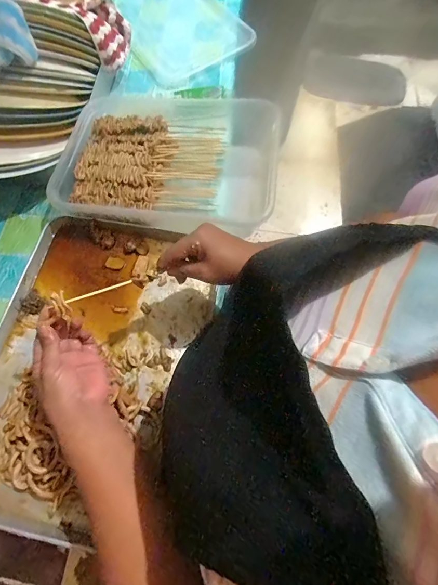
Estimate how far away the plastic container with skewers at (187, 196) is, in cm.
60.1
